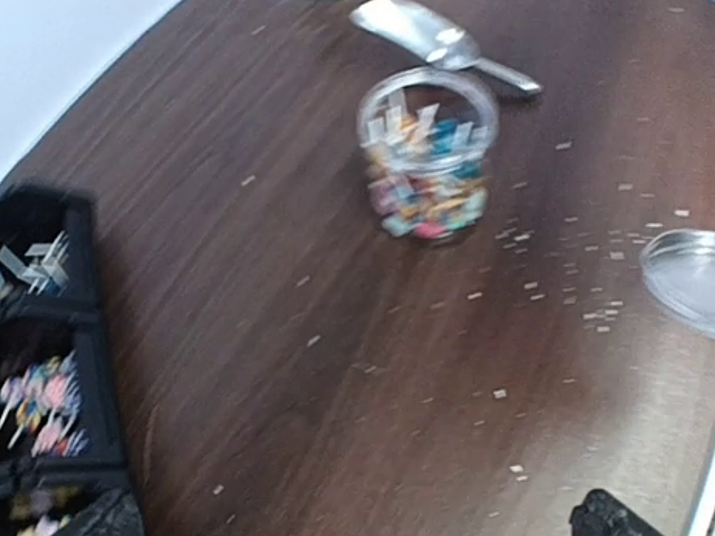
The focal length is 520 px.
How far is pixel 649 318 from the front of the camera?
33.4 centimetres

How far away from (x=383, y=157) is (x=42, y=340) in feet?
0.93

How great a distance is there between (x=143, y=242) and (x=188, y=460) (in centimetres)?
19.2

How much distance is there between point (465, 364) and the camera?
0.34m

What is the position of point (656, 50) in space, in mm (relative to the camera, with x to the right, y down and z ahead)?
(325, -234, 467)

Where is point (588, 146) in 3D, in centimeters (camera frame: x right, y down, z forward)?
(20.1, -10.4, 41.3)

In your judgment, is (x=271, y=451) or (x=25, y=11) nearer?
(x=271, y=451)

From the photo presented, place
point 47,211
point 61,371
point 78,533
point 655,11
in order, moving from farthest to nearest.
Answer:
point 655,11 > point 47,211 > point 61,371 > point 78,533

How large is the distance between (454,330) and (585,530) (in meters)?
0.27

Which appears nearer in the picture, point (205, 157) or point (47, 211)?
point (47, 211)

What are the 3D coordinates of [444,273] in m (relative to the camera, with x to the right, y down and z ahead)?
(0.063, 0.004, 0.372)

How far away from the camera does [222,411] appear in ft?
1.12

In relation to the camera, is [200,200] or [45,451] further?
[200,200]

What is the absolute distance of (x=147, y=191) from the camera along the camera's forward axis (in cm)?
44.7

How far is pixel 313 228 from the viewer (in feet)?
1.33

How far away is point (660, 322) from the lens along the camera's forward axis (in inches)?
13.05

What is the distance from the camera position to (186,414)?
0.34m

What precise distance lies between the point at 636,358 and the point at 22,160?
632 mm

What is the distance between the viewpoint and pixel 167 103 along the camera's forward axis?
0.51 metres

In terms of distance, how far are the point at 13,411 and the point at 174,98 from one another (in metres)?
0.35

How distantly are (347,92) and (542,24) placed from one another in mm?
234

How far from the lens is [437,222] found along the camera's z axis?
14.16 inches

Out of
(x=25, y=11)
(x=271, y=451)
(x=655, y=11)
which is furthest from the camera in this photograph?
(x=655, y=11)
